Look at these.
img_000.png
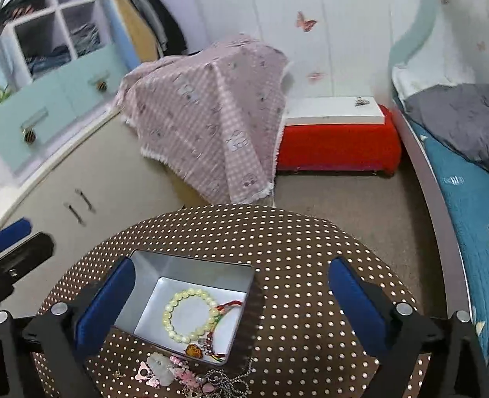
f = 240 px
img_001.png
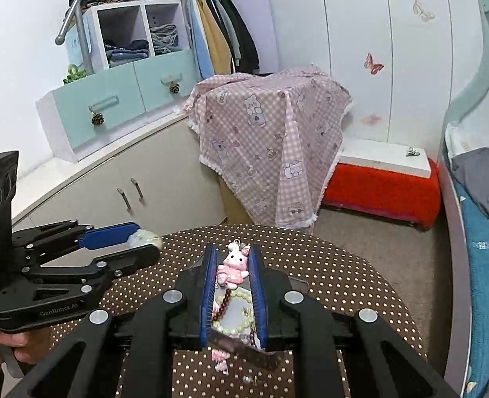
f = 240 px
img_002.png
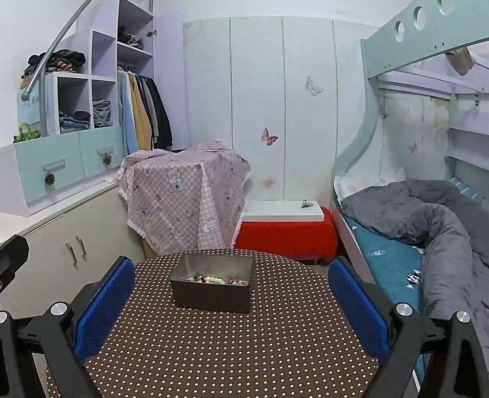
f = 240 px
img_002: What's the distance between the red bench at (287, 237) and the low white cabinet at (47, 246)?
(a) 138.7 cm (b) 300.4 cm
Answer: (a)
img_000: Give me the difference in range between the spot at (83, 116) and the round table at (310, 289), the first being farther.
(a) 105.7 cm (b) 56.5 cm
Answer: (b)
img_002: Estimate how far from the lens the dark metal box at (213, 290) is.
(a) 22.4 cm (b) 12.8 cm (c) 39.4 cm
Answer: (c)
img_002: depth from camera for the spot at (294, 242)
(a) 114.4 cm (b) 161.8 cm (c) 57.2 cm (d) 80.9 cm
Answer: (b)
